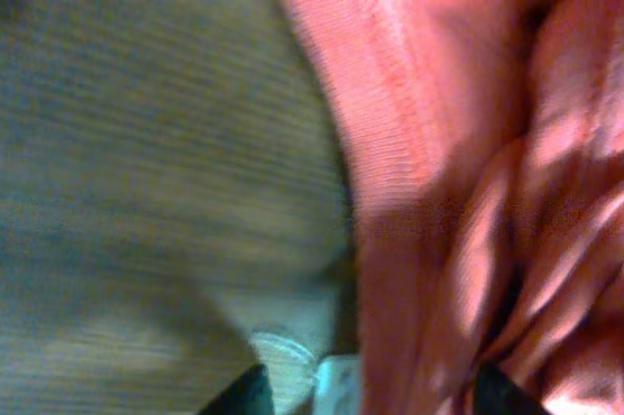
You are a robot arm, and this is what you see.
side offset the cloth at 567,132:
Right by 4.7 centimeters
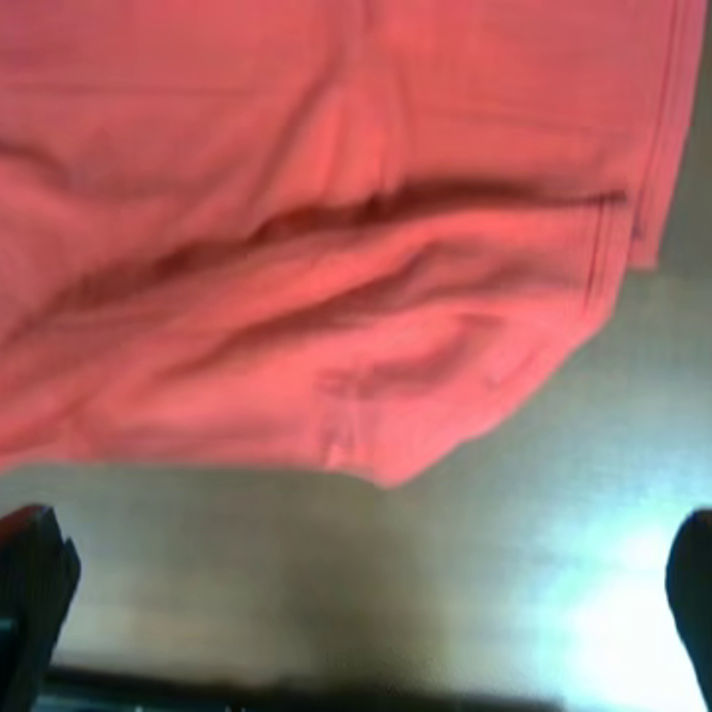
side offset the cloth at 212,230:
Left by 9.5 centimeters
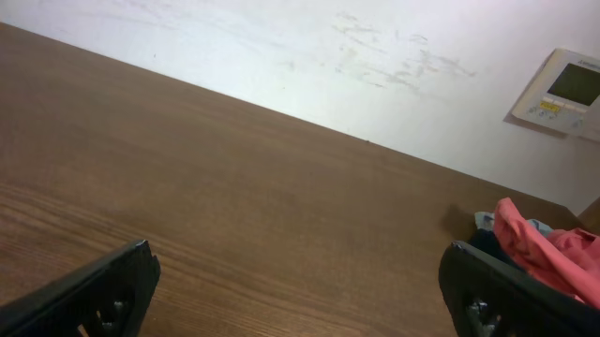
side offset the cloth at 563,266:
Right by 26.8 centimeters
